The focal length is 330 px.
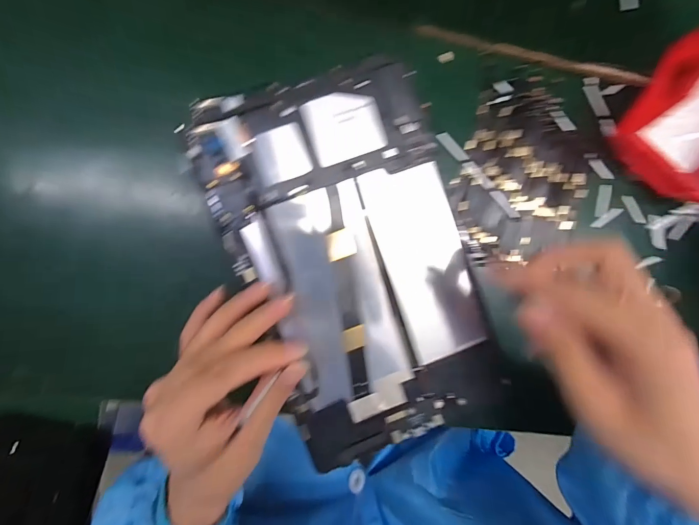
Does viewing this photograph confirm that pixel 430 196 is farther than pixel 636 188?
No

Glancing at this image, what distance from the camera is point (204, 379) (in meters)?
0.167

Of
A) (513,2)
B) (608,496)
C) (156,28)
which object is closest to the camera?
(608,496)

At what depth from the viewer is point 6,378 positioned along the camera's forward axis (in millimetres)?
422

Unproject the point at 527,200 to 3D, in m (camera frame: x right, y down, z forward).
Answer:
(0.168, -0.059, 0.315)

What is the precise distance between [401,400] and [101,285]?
487 millimetres

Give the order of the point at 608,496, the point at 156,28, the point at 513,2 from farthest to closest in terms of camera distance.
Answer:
the point at 513,2, the point at 156,28, the point at 608,496

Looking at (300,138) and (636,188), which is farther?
(636,188)

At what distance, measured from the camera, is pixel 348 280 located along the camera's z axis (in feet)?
0.729

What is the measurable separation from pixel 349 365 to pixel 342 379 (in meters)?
0.011

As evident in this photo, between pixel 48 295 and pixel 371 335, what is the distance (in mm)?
464

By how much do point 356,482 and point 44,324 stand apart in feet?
1.479

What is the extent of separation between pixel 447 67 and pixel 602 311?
249 mm

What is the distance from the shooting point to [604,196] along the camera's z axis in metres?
0.332

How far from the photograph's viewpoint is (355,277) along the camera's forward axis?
0.730 feet

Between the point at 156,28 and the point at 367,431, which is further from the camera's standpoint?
the point at 156,28

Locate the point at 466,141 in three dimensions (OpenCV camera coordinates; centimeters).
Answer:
(10.7, -11.1, 30.7)

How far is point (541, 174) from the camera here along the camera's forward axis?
31.4 cm

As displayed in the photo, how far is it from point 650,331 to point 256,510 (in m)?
0.365

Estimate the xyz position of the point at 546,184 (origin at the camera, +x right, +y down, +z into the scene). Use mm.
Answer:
(188, -75, 317)

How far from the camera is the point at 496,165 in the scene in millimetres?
309

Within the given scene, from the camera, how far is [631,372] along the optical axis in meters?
0.148

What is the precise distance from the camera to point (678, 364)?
0.464 feet
